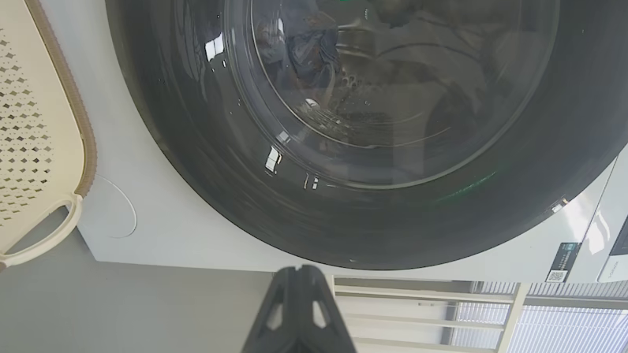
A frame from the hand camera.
the spot at (203, 57) camera distance	363 mm
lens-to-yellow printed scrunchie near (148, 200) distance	Yellow printed scrunchie not visible
the door near (402, 84) depth	404 mm
